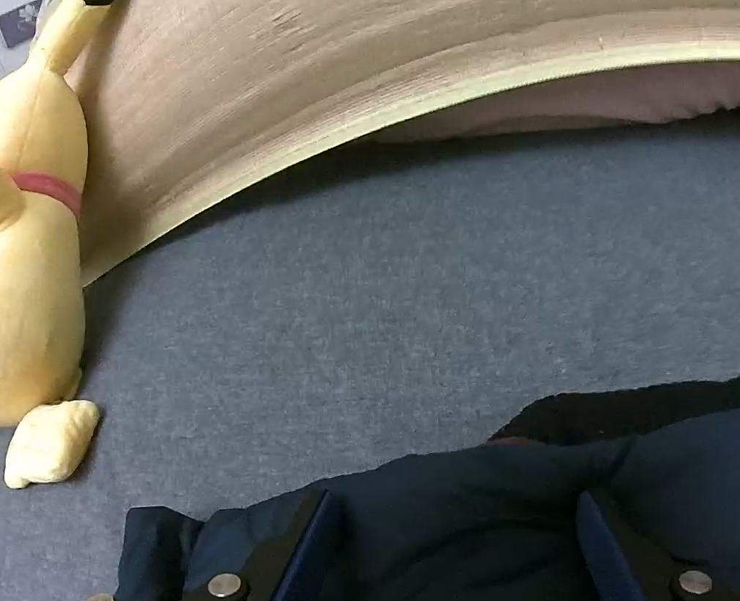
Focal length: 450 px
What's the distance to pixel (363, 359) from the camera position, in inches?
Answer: roughly 8.0 in
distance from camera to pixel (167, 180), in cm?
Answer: roughly 33.7 cm
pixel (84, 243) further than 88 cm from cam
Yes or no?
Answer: no
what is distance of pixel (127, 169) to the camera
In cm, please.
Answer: roughly 32.6 cm
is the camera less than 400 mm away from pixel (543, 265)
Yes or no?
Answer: yes
